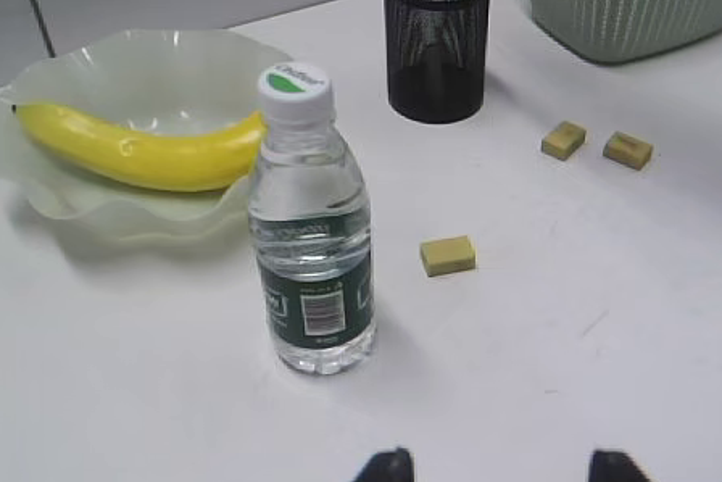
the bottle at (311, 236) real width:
5.7 centimeters.
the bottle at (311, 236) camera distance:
36.9 centimeters.
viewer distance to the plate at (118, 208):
46.1 centimeters.
